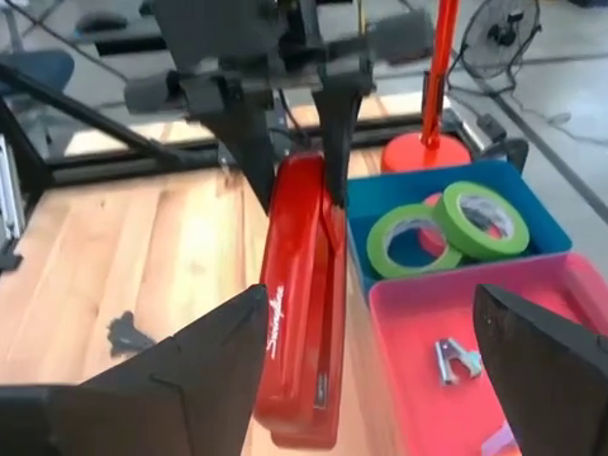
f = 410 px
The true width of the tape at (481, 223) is 0.116 meters.
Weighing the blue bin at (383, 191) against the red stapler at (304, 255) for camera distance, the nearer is the red stapler.
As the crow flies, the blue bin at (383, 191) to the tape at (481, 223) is 0.145 meters.
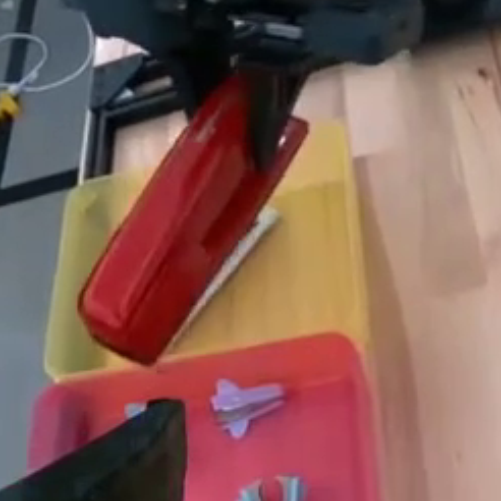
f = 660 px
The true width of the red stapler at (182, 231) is 0.055 meters.
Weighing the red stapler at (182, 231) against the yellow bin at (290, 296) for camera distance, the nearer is the red stapler.
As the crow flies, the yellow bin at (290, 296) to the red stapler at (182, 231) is 0.224 meters.
